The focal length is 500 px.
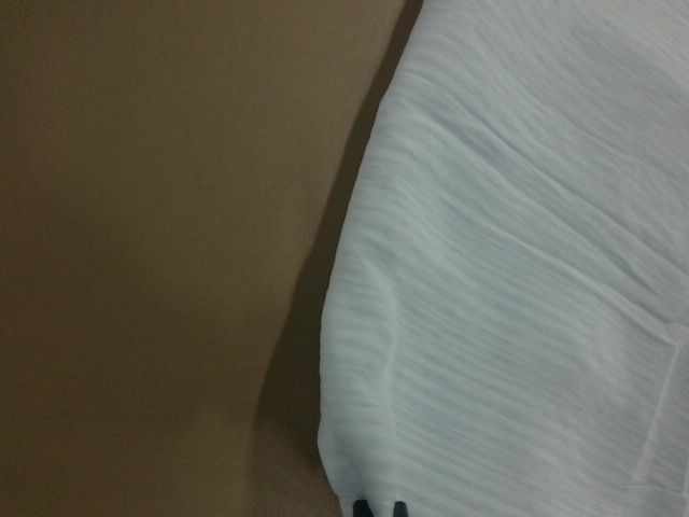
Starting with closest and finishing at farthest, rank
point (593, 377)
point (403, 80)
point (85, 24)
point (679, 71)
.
point (85, 24) < point (403, 80) < point (593, 377) < point (679, 71)

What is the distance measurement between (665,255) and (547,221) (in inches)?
2.53

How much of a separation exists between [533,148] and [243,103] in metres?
0.112

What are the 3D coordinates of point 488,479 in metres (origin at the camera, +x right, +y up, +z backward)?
(0.053, -0.081, -0.185)

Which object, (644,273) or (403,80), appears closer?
(403,80)

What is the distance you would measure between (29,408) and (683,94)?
11.11 inches

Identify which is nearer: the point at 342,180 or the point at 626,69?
the point at 342,180

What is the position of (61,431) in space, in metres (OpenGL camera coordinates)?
(-0.083, -0.050, -0.146)

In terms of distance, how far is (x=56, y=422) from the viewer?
0.479ft

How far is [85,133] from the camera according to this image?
151 mm

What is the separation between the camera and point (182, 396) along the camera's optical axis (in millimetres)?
157

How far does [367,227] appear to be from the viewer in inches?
6.79

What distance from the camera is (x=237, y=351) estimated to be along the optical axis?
162 mm

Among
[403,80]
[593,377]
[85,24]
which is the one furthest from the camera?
[593,377]

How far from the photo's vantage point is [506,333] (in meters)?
0.189

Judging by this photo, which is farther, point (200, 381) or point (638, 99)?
point (638, 99)

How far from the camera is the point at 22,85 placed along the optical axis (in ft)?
0.482

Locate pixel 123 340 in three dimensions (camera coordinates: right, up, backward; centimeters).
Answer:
(-6.7, -2.4, -15.2)

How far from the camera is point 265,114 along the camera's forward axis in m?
0.168

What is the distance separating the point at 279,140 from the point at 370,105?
0.037 metres

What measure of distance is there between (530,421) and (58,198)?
180 mm

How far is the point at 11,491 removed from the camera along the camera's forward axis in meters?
0.142

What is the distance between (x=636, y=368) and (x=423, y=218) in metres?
0.116
